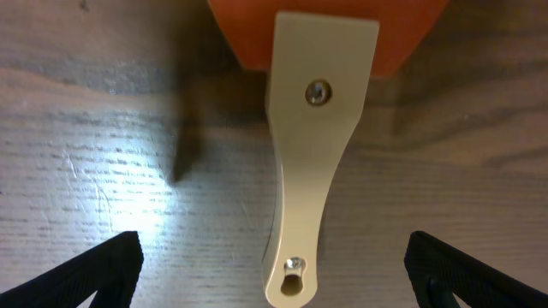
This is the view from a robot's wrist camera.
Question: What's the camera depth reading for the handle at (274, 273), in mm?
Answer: about 124 mm

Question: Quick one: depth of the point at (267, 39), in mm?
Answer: about 88 mm

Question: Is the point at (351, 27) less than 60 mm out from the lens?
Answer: no

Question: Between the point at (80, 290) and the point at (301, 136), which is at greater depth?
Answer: the point at (301, 136)

